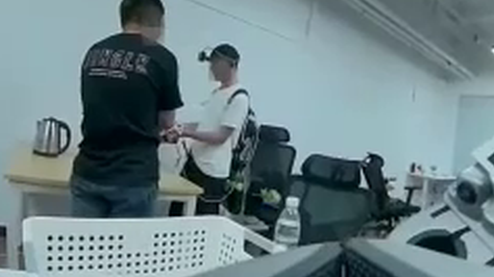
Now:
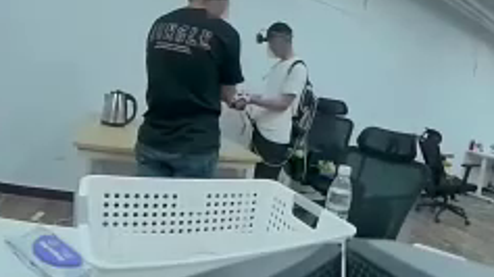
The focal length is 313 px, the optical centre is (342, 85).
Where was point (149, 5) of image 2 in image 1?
[84, 33]
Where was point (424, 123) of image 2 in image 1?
[365, 149]
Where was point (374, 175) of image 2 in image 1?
[318, 203]
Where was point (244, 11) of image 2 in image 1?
[181, 36]
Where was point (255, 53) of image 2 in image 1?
[196, 74]
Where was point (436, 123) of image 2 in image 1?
[377, 148]
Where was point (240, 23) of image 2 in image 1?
[178, 49]
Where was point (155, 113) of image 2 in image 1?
[90, 143]
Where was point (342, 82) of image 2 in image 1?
[284, 110]
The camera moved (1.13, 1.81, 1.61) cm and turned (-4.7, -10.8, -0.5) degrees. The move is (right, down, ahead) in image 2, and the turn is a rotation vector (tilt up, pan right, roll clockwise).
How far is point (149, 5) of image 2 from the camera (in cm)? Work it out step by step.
In image 1: (84, 33)
Lens distortion: too large to triangulate
Estimated depth ≈ 227.0 cm
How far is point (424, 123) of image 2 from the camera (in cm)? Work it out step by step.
In image 1: (365, 149)
Lens distortion: small
Corrected for the turn = (365, 149) rotated by (4.7, 10.8, 0.5) degrees = (425, 125)
Shift in y = 125 − 123 = 2 px, too small to triangulate
Estimated depth ≈ 423.7 cm
